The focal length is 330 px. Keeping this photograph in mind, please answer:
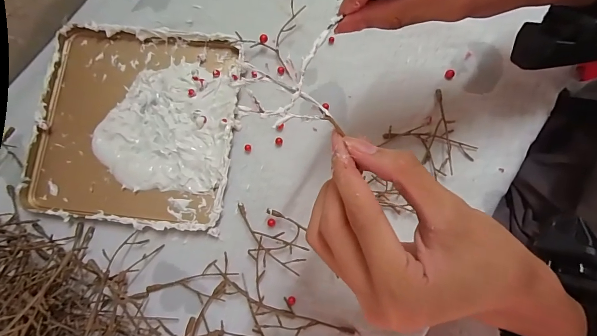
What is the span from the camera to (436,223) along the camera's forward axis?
0.159m

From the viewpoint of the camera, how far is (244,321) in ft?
0.928

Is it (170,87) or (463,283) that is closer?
(463,283)

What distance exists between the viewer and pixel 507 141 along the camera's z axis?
307mm

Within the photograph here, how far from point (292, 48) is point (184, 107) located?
123 mm

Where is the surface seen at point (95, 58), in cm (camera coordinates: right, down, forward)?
(-20.7, -11.2, 33.9)

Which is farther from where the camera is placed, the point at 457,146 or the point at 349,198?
the point at 457,146

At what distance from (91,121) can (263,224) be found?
0.657ft

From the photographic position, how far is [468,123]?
0.310 metres

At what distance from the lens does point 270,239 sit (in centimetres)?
29.0

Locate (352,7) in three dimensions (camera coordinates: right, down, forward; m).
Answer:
(0.029, -0.087, 0.180)

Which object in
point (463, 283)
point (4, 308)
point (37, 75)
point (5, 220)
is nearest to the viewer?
point (463, 283)

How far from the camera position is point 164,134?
32.1 cm

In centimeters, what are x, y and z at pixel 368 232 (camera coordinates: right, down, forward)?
(3.3, 3.0, 15.6)

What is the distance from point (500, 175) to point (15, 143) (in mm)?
469

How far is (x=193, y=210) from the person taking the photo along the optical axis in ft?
1.007

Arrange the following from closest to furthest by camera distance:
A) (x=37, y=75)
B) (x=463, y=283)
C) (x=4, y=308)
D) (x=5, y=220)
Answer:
(x=463, y=283) → (x=4, y=308) → (x=5, y=220) → (x=37, y=75)

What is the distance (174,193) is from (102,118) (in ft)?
0.355

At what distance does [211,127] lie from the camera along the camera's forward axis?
0.317 metres

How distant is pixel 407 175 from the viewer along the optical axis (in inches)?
6.33

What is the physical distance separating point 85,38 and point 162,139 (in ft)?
0.458

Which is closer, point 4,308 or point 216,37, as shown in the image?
point 4,308

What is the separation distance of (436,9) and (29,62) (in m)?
0.409
